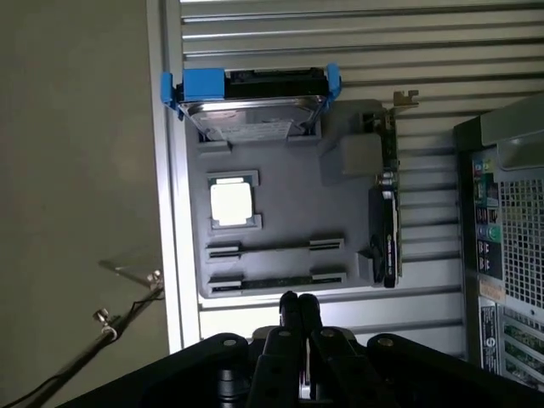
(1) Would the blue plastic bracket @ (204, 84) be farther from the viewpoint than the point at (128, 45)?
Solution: No.
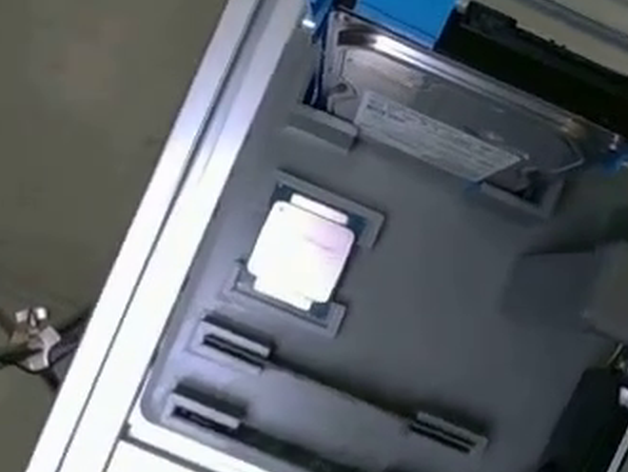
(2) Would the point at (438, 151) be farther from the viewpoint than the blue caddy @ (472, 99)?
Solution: Yes.
